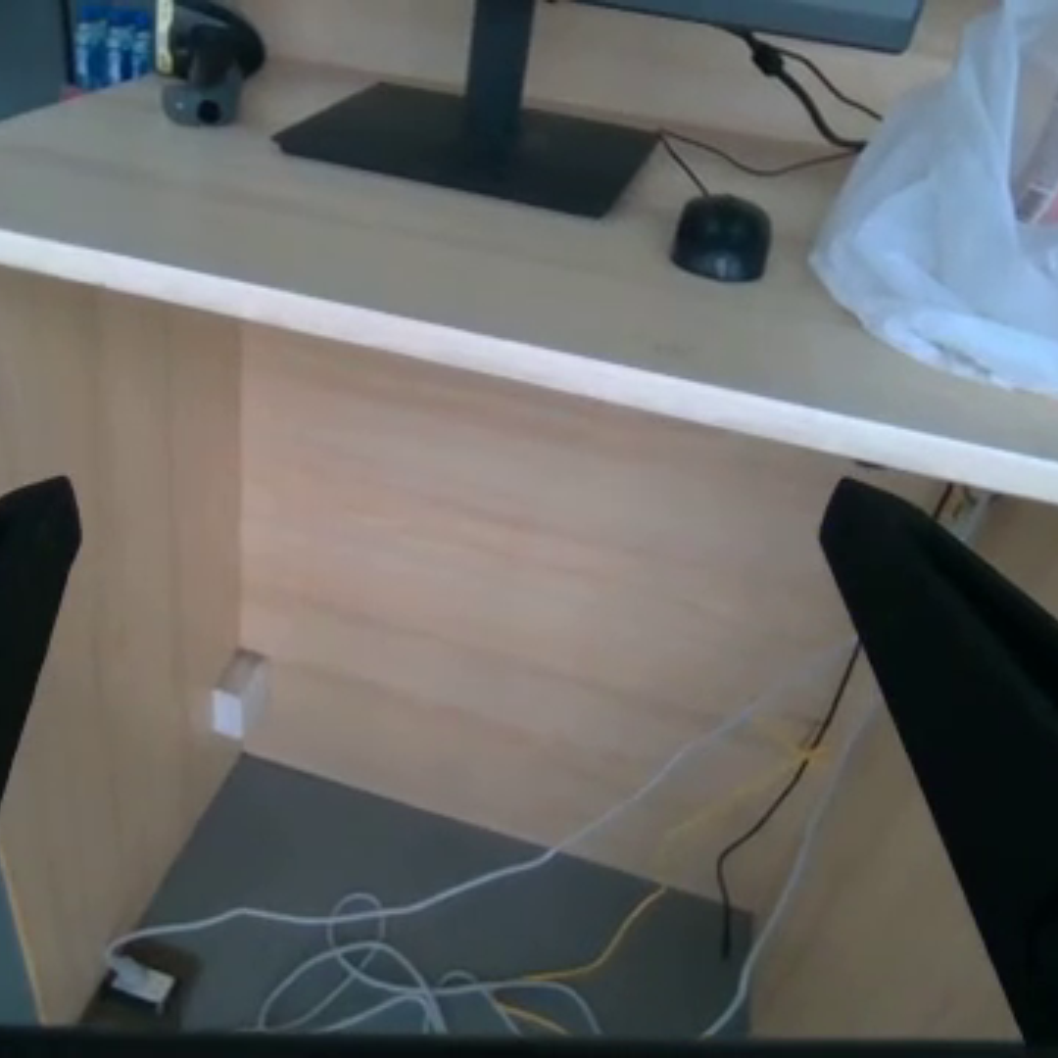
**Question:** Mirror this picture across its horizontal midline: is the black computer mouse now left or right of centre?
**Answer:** right

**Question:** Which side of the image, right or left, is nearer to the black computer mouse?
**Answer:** right

